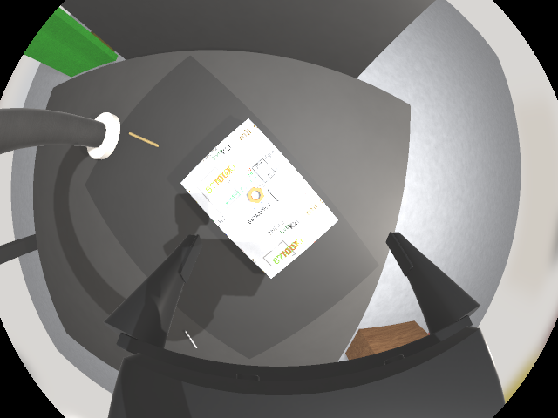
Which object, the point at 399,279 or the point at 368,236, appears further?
the point at 399,279

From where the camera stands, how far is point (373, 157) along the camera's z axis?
10.59 inches

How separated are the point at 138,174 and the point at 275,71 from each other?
0.916 ft

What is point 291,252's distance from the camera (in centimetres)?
26.3

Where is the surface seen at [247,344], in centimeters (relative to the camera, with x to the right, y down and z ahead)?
(-6.3, 27.0, 29.9)

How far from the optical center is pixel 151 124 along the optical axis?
0.234 meters

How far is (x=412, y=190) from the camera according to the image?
3.368 ft

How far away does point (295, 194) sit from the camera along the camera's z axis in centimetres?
25.3

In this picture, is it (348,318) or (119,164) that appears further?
(348,318)

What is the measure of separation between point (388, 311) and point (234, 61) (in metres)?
1.687

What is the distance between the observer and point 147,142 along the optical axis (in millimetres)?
235

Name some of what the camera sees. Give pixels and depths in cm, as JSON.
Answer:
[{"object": "nut", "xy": [250, 195], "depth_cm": 23.8}, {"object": "book", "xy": [265, 220], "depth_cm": 25.4}]

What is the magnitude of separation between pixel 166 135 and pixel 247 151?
0.140m

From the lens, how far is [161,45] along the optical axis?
16.59 inches

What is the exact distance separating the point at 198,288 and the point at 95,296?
1.089ft

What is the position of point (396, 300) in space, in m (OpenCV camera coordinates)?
(0.920, 0.715, 1.138)

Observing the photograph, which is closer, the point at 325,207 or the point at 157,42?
the point at 325,207

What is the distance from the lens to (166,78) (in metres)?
0.224
